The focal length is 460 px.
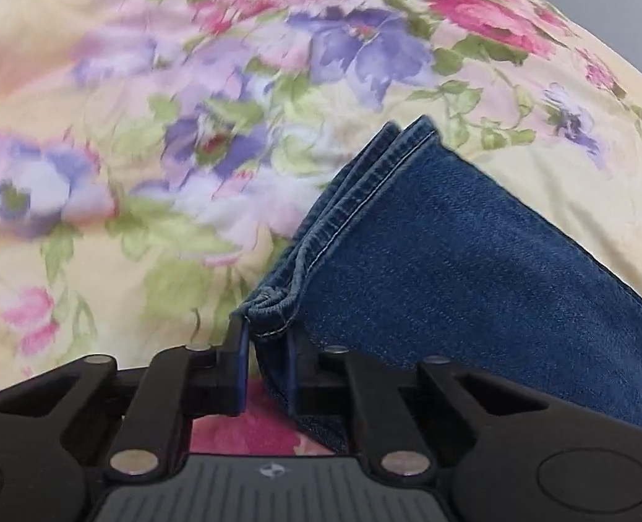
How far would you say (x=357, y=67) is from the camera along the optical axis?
295 millimetres

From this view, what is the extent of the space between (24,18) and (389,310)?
28.2 cm

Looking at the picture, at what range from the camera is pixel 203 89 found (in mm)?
243

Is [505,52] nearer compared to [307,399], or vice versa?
[307,399]

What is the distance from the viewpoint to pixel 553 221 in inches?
10.73

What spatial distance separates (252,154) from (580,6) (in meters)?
1.672

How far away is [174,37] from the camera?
0.933 feet

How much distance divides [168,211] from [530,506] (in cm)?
19.2

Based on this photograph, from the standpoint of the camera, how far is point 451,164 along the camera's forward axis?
9.98 inches

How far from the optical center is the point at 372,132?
0.272 metres

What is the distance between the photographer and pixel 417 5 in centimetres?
36.8

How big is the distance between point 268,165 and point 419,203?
0.083 meters

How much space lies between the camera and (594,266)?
259 millimetres

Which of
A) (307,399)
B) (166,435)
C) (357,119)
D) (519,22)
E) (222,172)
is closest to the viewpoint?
(166,435)

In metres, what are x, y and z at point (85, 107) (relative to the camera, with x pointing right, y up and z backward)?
(-0.126, 0.081, -0.214)

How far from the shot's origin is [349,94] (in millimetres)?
282

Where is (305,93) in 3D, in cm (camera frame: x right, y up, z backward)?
(-0.8, 10.3, -27.0)

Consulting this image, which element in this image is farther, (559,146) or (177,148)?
(559,146)

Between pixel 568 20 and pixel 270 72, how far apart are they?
52.8 centimetres

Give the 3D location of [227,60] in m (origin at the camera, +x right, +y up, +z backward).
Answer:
(-0.056, 0.124, -0.262)

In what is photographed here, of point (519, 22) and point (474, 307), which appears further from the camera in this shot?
point (519, 22)

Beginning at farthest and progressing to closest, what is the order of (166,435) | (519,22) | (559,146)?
(519,22) → (559,146) → (166,435)

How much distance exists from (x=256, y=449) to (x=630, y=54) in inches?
70.24
